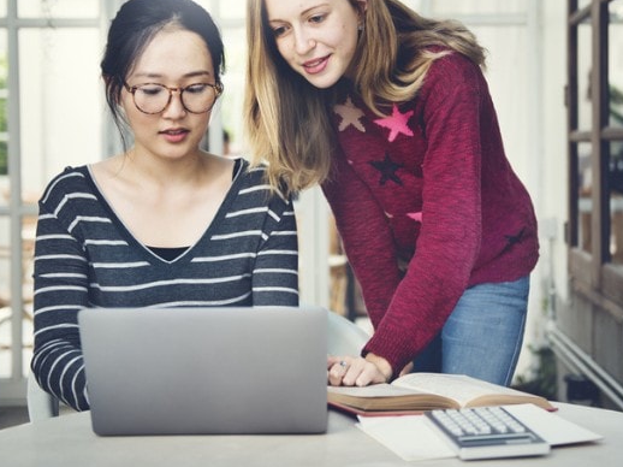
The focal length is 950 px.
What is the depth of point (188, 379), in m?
1.112
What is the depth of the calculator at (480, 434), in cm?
107.4
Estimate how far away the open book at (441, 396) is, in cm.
123.0
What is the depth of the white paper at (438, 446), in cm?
114.1
